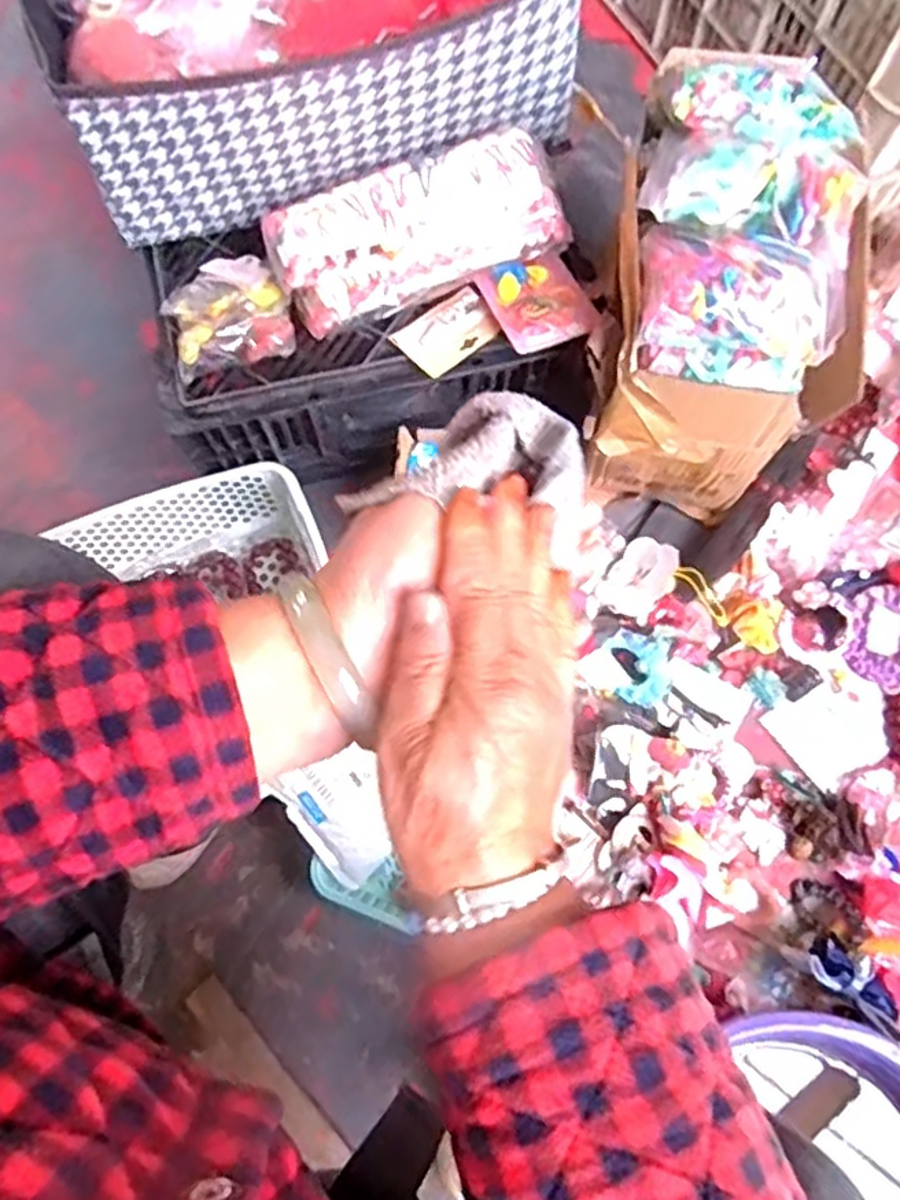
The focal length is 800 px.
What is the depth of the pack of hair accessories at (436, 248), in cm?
64.8
